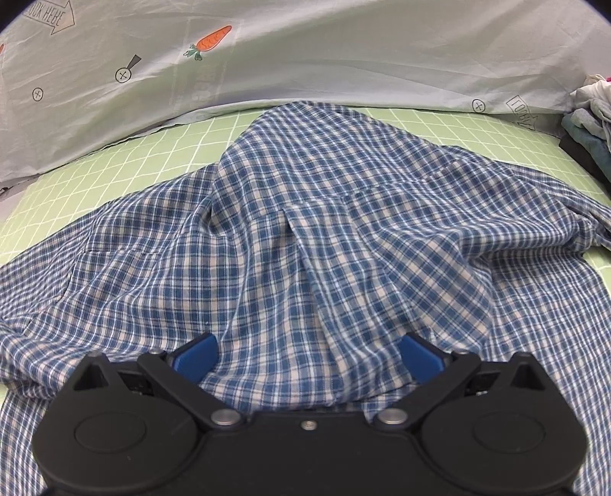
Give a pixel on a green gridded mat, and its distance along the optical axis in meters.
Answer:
(153, 153), 0.314 meters

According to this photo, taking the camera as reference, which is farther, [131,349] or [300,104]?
[300,104]

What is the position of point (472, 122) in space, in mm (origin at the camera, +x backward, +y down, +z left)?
(-374, -238, -268)

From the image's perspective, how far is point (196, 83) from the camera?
33.3 centimetres

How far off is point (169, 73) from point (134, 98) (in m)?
0.07

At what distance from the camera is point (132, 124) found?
350 millimetres

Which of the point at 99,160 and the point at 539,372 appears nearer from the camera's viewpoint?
the point at 539,372

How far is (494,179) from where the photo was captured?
0.20 metres

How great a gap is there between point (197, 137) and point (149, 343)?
0.942ft

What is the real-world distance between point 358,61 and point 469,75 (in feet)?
0.66

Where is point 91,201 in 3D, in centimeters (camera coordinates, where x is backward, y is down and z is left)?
(-25.9, -7.6, 26.3)

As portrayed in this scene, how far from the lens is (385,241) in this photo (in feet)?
0.59

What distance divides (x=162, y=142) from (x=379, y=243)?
1.094 ft

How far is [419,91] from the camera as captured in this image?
14.88 inches

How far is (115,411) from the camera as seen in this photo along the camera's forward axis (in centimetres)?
4.8

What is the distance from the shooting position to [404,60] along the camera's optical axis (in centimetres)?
34.7

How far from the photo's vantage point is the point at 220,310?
16.5 cm

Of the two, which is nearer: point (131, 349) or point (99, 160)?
point (131, 349)
